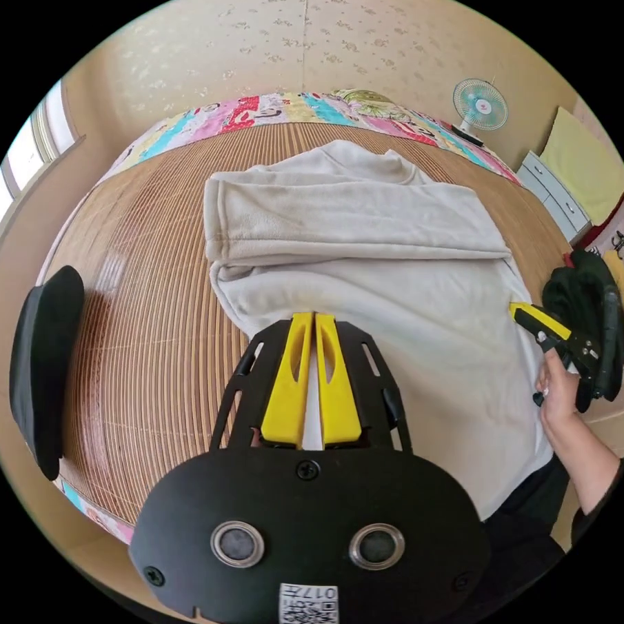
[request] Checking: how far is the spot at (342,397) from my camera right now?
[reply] Close to 0.073 metres.
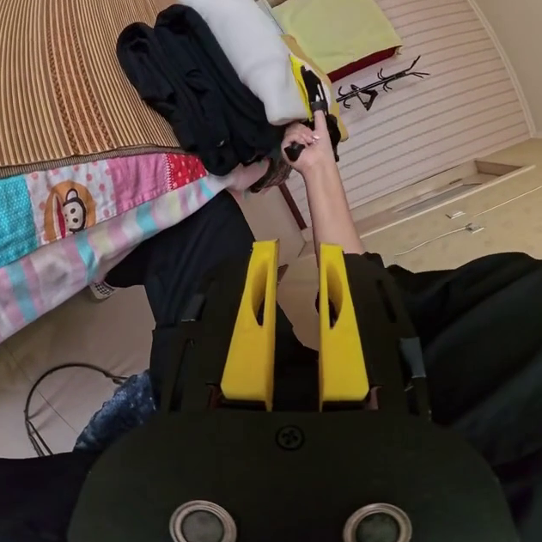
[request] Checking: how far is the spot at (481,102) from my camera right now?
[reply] Close to 1.543 metres.
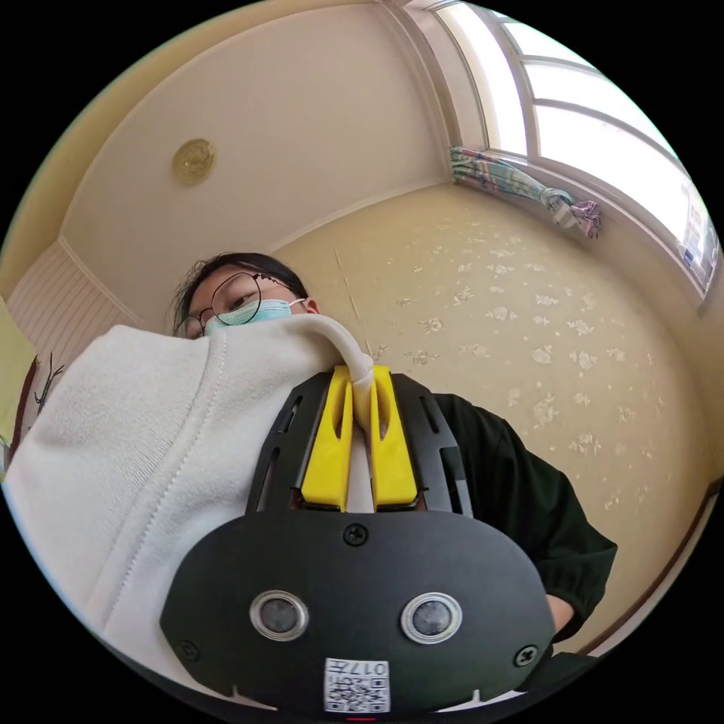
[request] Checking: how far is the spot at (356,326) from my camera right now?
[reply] Close to 0.764 metres.
